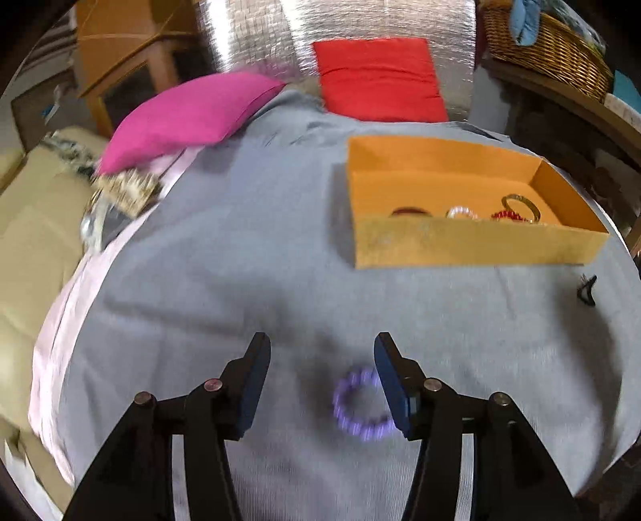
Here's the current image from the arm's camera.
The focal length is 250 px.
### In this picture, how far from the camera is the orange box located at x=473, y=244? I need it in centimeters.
About 19.5 cm from the camera.

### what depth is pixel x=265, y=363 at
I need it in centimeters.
The depth is 10.5 cm.

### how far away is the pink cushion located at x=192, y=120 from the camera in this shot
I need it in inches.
Somewhere near 12.3 in.

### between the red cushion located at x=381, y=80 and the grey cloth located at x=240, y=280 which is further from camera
I'd go with the red cushion.

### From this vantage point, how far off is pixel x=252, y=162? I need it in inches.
About 16.6 in from the camera.

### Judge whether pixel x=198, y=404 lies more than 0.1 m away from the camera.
No.

